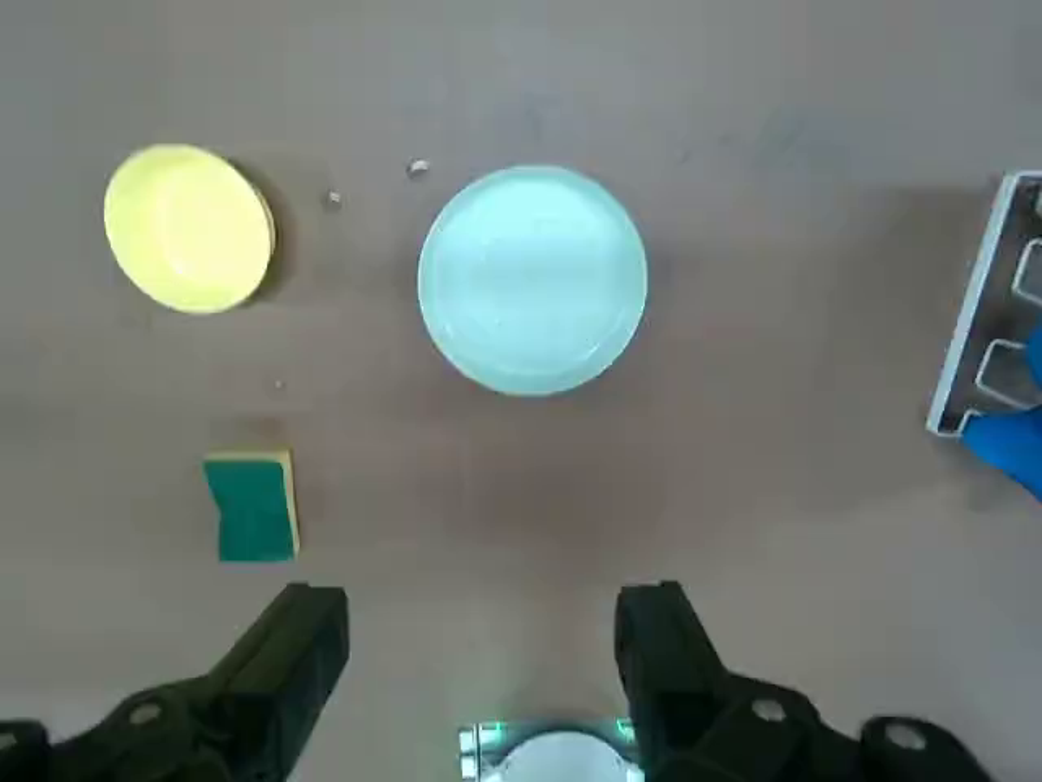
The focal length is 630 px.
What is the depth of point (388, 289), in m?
0.522
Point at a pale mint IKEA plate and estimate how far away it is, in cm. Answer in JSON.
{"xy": [533, 279], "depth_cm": 51.8}
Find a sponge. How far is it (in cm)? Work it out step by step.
Position in the image: (251, 505)
Edges: (216, 510), (296, 502)
Apparent size = sqrt((296 - 216)^2 + (510 - 502)^2) = 80 px
Physical size ≈ 7.1 cm
Distance from the camera = focal length * physical size / apparent size = 630 * 7.1 / 80 = 55.9 cm
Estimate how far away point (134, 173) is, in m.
0.454
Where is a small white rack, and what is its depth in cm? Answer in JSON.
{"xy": [977, 326], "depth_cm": 53.6}
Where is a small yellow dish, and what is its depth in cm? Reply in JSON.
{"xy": [188, 228], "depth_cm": 49.4}
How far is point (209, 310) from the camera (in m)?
0.492
